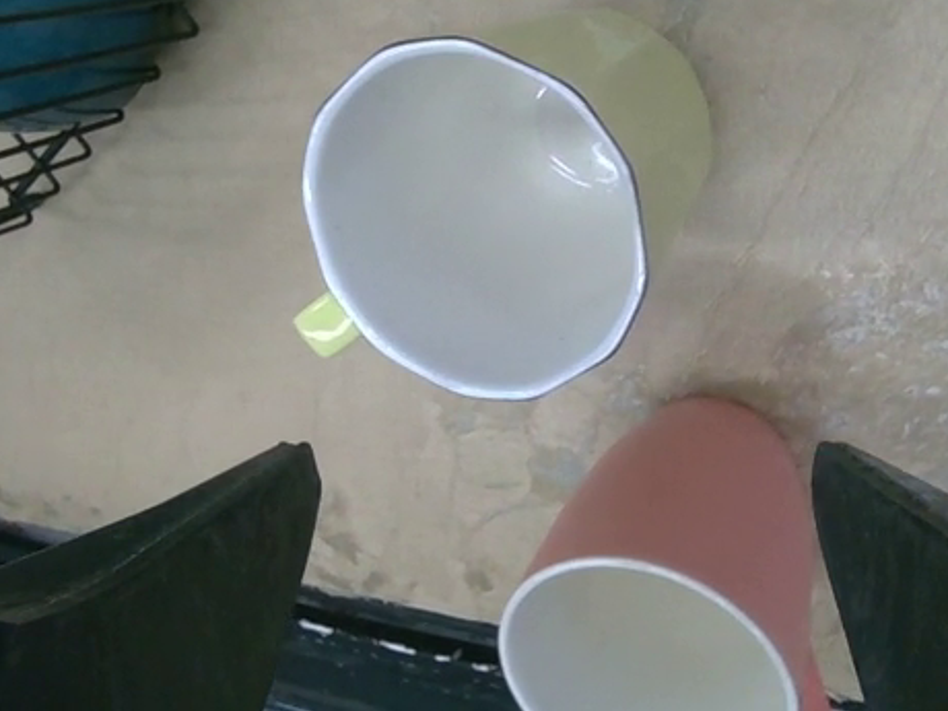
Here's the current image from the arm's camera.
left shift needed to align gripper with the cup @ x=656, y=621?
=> no
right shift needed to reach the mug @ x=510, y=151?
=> no
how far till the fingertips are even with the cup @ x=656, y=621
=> 0.040 m
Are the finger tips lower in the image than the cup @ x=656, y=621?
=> no
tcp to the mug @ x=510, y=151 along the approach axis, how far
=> 0.151 m
